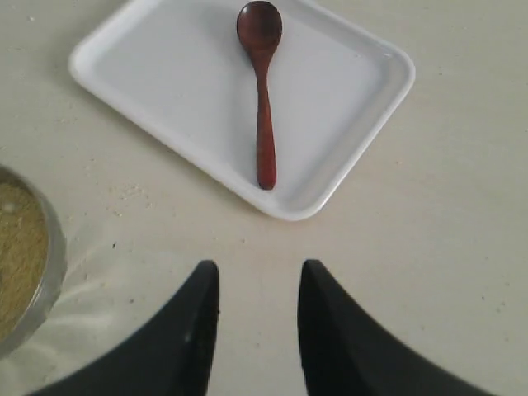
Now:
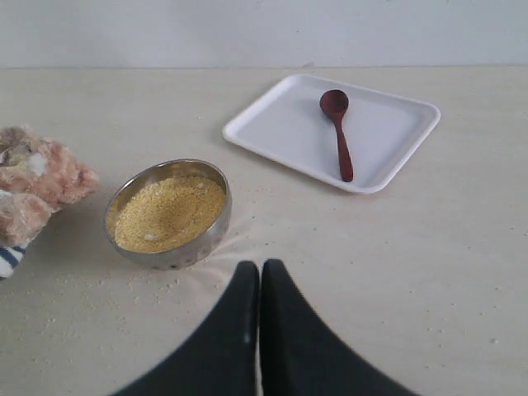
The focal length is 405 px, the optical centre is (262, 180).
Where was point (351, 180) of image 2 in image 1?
[271, 188]
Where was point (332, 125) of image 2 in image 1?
[253, 73]
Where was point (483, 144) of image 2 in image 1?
[464, 137]
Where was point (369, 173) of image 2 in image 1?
[299, 178]
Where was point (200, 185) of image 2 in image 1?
[11, 206]
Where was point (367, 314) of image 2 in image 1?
out of view
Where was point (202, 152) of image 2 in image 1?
[35, 96]
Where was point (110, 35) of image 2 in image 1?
out of view
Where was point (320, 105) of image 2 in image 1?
[237, 27]
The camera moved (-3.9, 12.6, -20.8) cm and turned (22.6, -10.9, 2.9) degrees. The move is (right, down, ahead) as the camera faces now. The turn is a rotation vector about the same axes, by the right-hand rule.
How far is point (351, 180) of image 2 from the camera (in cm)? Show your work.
In image 1: (271, 188)
Lens distortion: small
Corrected for the turn = (271, 188) rotated by (-22.6, 10.9, -2.9) degrees = (360, 358)
Disparity in y = 358 - 180 = 178 px
Pixels from centre = 358 - 180 = 178 px
Depth = (focal length * move down - pixels from centre * move ahead) / disparity = (405 * 12.6 - 178 * (-20.8)) / 178 = (5103 - (-3702.4)) / 178 = 8805.4 / 178 = 49.5 cm
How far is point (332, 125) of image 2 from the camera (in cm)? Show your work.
In image 1: (253, 73)
Lens distortion: small
Corrected for the turn = (253, 73) rotated by (-22.6, 10.9, -2.9) degrees = (330, 234)
Disparity in y = 234 - 125 = 109 px
Pixels from centre = 234 - 180 = 54 px
Depth = (focal length * move down - pixels from centre * move ahead) / disparity = (405 * 12.6 - 54 * (-20.8)) / 109 = (5103 - (-1123.2)) / 109 = 6226.2 / 109 = 57.1 cm
